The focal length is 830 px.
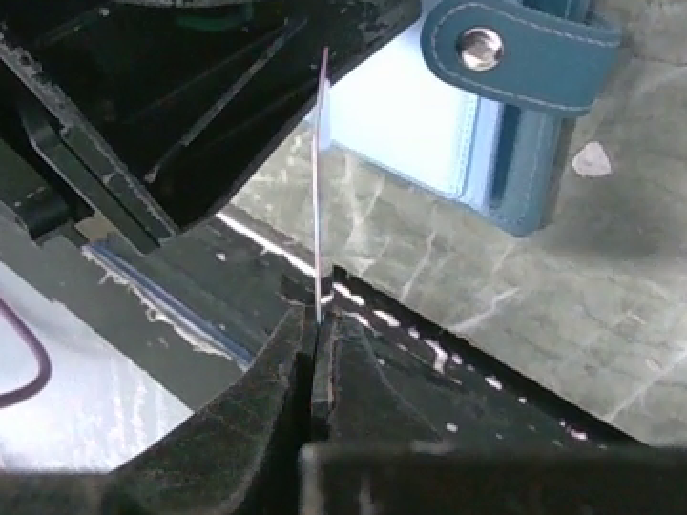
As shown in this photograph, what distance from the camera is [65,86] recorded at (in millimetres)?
145

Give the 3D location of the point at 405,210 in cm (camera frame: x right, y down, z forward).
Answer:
(1.9, -1.4, 25.3)

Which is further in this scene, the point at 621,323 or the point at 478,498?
the point at 621,323

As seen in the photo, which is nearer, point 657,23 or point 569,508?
point 569,508

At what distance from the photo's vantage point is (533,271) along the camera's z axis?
228 millimetres

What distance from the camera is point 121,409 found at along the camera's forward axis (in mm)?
464

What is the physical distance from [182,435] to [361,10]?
0.121 metres

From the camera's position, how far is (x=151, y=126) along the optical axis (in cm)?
16.4

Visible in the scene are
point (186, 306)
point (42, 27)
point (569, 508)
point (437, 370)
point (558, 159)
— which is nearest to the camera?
point (569, 508)

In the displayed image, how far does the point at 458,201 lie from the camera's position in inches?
8.75

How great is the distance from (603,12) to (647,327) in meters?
0.079

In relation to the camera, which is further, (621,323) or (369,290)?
(369,290)

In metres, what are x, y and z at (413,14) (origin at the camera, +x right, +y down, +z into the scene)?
(0.016, -0.057, 0.193)

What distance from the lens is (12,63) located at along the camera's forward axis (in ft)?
0.429

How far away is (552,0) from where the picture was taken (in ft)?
0.606

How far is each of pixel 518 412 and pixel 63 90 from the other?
167 millimetres

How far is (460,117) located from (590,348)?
0.072 meters

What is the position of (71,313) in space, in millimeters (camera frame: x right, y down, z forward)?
(-150, 31, 461)

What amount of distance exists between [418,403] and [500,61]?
0.142m

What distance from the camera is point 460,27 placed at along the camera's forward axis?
6.50 inches

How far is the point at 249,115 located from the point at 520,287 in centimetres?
9.6

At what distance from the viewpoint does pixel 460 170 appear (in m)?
0.216

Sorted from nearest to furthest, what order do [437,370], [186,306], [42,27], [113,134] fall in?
[42,27] < [113,134] < [437,370] < [186,306]
